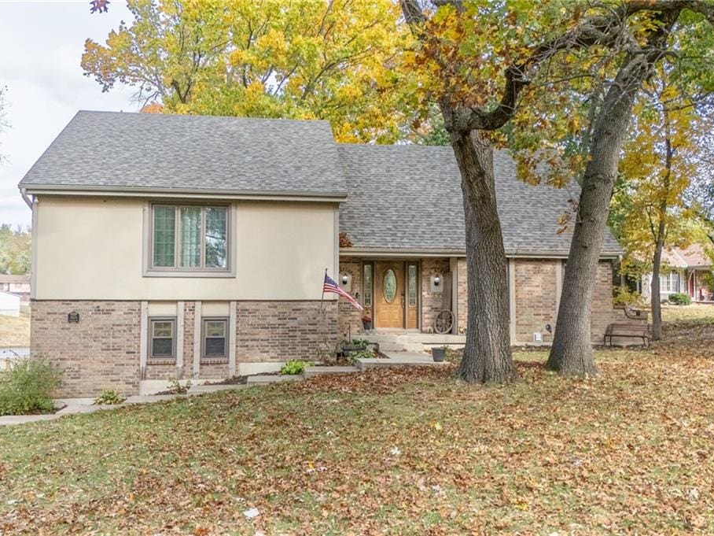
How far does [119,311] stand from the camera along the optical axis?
39.2ft

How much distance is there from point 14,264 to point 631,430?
72.8 meters

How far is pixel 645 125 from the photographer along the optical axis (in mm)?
15392

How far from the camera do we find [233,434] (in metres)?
6.62

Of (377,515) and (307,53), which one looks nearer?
(377,515)

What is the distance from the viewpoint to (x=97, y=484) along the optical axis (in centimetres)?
524

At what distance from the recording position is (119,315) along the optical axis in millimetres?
11963

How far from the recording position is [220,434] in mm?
6673

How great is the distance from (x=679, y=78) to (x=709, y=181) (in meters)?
10.6

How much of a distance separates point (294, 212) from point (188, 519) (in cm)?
885

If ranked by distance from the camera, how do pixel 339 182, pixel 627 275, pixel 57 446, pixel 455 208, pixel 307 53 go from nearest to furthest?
pixel 57 446 < pixel 339 182 < pixel 455 208 < pixel 307 53 < pixel 627 275

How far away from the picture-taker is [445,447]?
18.4ft

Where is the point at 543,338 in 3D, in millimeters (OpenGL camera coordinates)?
(4912, -1863, -14442)

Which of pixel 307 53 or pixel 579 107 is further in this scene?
pixel 307 53

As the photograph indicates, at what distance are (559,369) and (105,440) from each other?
6798 millimetres

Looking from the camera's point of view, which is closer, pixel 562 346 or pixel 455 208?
pixel 562 346

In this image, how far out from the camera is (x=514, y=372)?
8396mm

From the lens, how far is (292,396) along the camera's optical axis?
8.59m

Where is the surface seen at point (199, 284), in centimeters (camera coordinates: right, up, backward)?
(-354, -37, -1224)

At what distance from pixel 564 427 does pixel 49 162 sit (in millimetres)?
11824

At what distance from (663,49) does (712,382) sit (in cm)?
505

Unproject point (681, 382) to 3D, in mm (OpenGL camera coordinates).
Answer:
(4871, -1725, -8262)

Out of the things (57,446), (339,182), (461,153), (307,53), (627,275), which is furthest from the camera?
(627,275)
